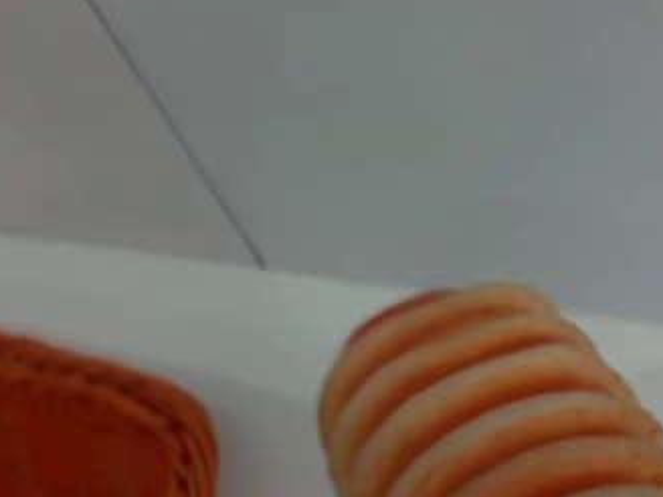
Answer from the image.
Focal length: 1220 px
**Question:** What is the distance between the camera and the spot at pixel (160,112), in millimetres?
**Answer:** The spot at pixel (160,112) sits about 439 mm away.

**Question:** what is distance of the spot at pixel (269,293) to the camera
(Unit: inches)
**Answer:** 20.1 in, roughly.

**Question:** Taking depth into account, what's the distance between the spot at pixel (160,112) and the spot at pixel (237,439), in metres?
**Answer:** Around 0.130 m, point to point.

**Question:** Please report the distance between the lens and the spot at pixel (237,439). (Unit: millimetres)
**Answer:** Estimated at 476 mm.

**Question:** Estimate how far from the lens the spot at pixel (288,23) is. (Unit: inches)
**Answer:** I'd say 14.5 in.

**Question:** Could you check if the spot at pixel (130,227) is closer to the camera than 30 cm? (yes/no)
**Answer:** No

